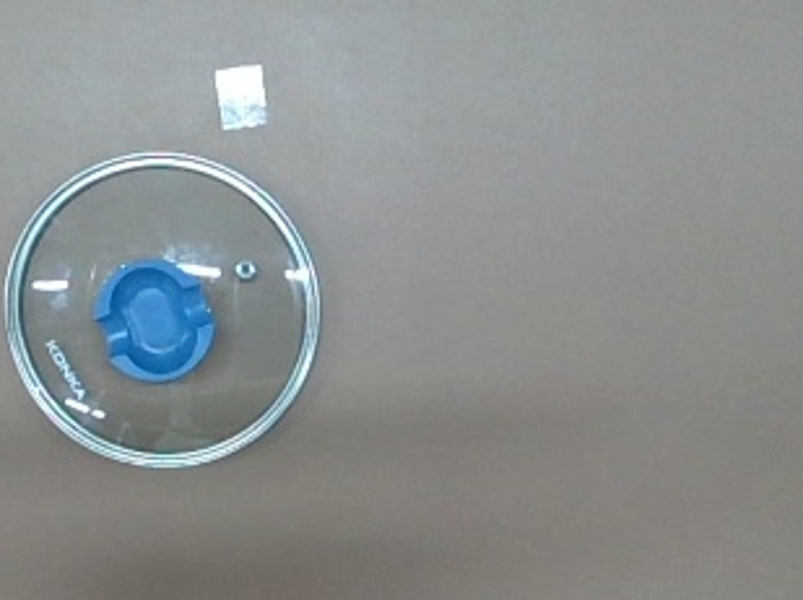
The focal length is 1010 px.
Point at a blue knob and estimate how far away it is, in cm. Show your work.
Position in the image: (152, 310)
Edge pixels: (134, 264), (177, 378)
Apparent size = √((177 - 134)² + (378 - 264)²) = 122 px
Actual size ≈ 6.1 cm
Distance = focal length · actual size / apparent size = 1010 · 6.1 / 122 = 50.5 cm
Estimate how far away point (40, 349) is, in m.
0.557
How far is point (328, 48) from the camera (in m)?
0.527
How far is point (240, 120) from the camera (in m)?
0.534
